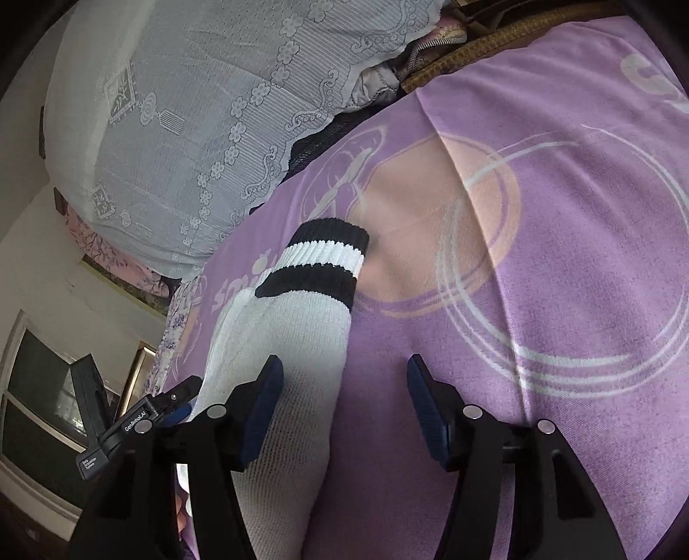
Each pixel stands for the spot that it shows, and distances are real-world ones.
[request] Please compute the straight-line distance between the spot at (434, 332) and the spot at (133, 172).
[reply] 881 mm
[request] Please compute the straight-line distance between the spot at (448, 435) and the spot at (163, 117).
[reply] 759 mm
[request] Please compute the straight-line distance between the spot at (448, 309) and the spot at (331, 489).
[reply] 111 mm
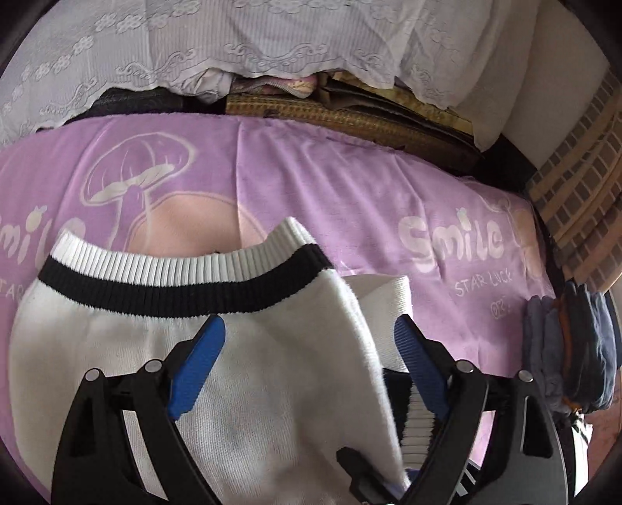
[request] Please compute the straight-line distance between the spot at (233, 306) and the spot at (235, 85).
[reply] 407 mm
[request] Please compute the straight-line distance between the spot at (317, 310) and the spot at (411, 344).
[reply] 66 mm
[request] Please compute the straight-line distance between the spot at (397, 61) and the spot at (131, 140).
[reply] 443 mm
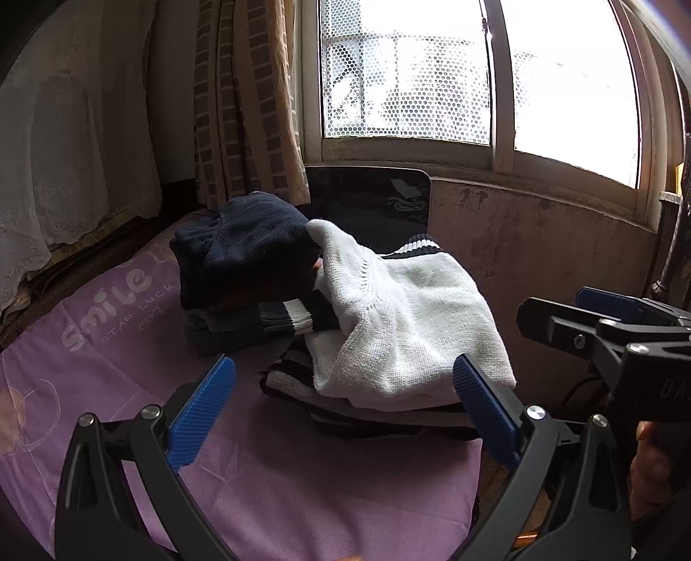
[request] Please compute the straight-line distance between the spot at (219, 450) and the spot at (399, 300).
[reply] 211 mm
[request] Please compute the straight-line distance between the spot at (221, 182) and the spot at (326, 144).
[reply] 343 mm
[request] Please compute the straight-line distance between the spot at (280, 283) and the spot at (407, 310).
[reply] 135 mm
